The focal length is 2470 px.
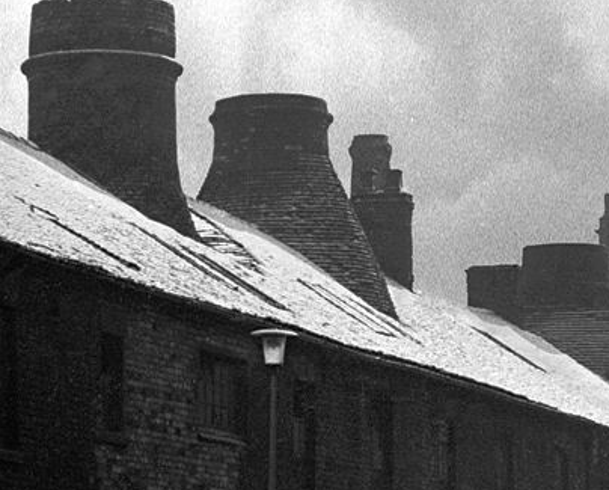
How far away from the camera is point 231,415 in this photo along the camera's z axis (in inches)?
1285

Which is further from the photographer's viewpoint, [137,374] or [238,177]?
[238,177]

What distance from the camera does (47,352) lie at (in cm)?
2716

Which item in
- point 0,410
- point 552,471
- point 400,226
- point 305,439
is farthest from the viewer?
point 400,226

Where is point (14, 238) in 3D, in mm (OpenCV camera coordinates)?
(-3019, -62, 25658)

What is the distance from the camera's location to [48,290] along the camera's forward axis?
1074 inches

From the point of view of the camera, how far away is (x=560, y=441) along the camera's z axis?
154ft

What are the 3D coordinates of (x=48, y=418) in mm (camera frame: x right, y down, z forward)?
(-2800, 1901, 27059)

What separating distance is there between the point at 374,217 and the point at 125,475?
2637 centimetres

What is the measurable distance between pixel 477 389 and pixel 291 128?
9103 mm

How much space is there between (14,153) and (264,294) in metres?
4.15

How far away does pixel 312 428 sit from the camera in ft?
114

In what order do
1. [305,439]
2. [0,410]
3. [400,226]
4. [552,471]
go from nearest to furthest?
1. [0,410]
2. [305,439]
3. [552,471]
4. [400,226]

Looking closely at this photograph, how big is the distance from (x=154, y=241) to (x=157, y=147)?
20.1ft

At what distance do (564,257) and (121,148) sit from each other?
2612cm

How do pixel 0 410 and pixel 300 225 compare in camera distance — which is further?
pixel 300 225

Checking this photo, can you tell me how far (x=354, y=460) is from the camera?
3629 cm

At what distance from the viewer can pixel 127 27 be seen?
39.9 metres

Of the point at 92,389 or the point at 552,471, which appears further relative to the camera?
the point at 552,471

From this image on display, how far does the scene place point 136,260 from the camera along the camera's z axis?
98.7 feet

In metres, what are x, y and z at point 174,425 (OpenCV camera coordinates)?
(-1.60, 2.22, 30.29)

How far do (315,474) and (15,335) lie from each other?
29.7ft

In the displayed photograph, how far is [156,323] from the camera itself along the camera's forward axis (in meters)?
29.8
